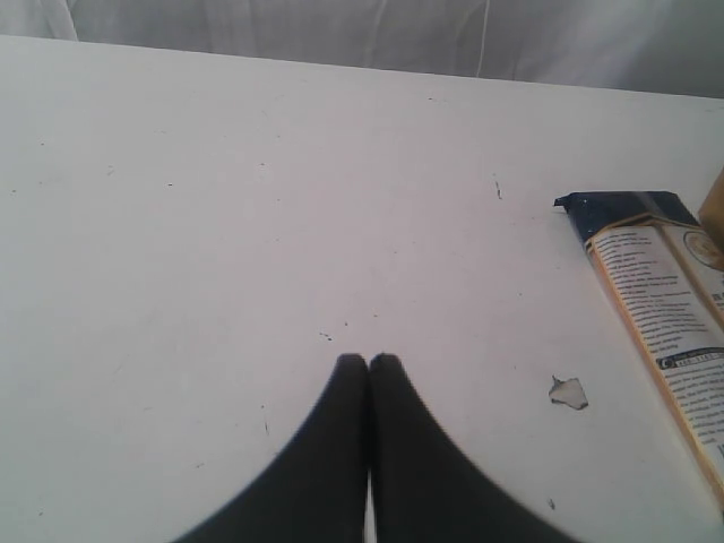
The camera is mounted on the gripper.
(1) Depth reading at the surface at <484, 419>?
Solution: 0.293 m
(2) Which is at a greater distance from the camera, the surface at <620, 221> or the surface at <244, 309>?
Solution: The surface at <620, 221>
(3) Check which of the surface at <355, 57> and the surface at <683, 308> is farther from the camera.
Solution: The surface at <355, 57>
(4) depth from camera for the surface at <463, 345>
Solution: 0.333 m
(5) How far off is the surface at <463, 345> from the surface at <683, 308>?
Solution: 0.136 m
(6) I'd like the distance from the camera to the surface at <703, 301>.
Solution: 0.344 m
